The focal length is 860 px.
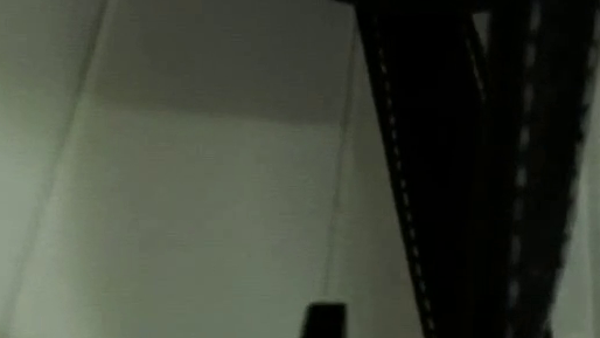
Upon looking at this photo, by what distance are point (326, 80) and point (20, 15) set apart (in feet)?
0.310

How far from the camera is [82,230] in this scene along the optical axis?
24.6 cm

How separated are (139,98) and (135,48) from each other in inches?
0.70

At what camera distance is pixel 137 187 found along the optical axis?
255 millimetres

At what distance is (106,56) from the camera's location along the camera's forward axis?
27.4 centimetres

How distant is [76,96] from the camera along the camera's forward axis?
266 mm

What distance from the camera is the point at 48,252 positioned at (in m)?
0.242

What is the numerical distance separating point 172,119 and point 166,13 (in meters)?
0.039

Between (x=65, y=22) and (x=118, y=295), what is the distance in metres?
0.091

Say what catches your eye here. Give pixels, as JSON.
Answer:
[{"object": "strap", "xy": [539, 179]}]

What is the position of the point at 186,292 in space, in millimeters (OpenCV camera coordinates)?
(-31, 35, 241)

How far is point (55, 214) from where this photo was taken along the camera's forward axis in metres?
0.247

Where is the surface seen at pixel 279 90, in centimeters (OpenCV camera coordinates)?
(-0.6, -2.4, 27.7)

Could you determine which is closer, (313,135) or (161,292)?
(161,292)

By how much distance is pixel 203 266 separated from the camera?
0.806ft

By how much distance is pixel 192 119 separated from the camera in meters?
0.268
